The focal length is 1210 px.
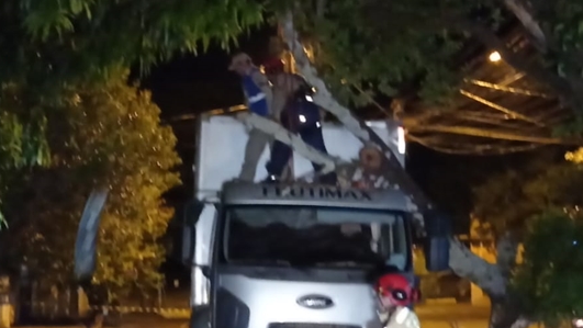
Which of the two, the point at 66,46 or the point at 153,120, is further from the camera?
the point at 153,120

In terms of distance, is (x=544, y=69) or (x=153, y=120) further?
(x=153, y=120)

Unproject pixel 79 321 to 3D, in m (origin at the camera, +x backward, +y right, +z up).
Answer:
(-38.03, -6.72, -5.02)

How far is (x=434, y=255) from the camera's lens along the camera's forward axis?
42.3ft

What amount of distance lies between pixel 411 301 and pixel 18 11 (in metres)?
3.81

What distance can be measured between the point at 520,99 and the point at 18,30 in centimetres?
1518

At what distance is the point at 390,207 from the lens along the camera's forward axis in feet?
42.5

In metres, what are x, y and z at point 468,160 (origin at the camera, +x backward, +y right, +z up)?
(-47.82, 6.94, 0.13)

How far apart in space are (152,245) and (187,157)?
12.9 metres

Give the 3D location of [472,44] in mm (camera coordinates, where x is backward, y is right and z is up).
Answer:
(-17243, 2564, 1697)

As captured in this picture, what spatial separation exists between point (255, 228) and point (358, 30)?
2988 millimetres

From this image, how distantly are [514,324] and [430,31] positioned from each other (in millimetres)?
4164

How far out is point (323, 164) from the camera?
13901 mm

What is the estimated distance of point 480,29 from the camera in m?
13.0

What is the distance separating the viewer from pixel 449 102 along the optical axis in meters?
16.4

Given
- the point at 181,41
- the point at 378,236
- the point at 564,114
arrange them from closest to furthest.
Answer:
the point at 181,41, the point at 378,236, the point at 564,114

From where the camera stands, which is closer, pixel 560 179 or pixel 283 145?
pixel 283 145

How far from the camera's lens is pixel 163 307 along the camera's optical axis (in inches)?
1871

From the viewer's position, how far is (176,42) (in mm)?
8474

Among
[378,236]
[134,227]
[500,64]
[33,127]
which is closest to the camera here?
[33,127]

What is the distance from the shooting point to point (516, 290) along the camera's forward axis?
1489cm

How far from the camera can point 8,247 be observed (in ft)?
75.6

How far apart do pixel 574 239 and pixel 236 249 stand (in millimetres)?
3961
